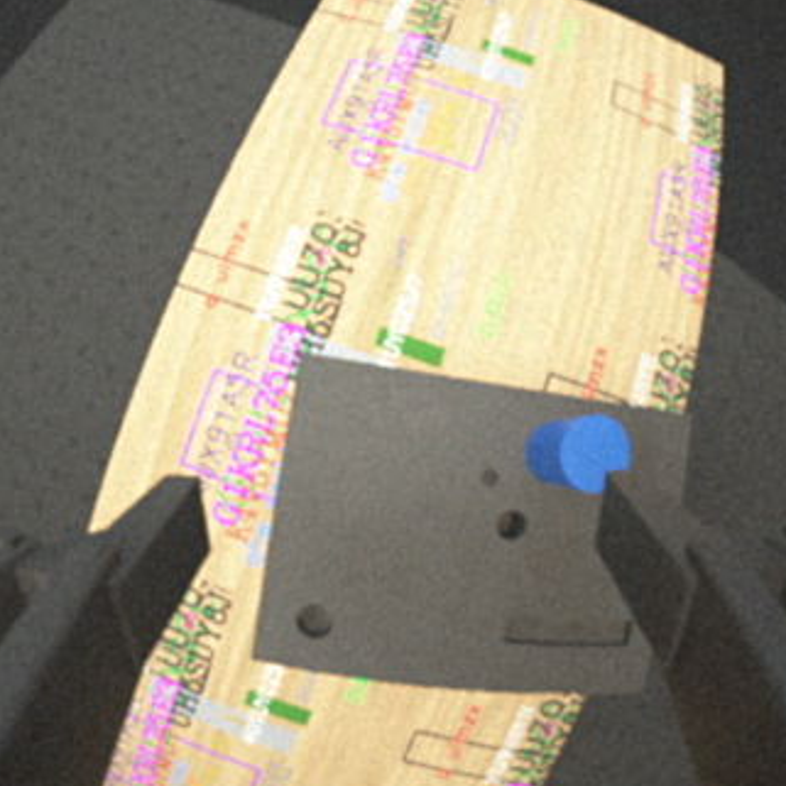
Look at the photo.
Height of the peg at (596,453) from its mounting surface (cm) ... 3 centimetres
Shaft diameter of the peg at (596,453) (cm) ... 2 centimetres
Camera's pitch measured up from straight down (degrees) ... 6 deg
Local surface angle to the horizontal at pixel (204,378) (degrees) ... 0 deg
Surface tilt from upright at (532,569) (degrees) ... 90 deg
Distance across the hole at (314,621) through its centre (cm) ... 1 centimetre
